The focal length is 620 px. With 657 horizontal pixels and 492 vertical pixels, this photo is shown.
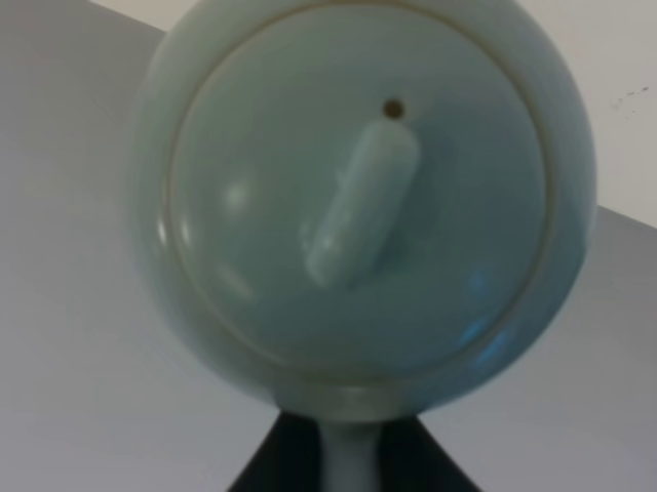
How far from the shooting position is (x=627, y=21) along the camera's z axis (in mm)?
222

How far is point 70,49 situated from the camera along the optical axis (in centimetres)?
34.8

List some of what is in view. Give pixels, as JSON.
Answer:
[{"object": "blue porcelain teapot", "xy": [359, 204]}]

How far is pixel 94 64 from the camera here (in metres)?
0.350

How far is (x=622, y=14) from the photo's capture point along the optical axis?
0.219 metres

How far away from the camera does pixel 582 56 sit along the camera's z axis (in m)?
0.249
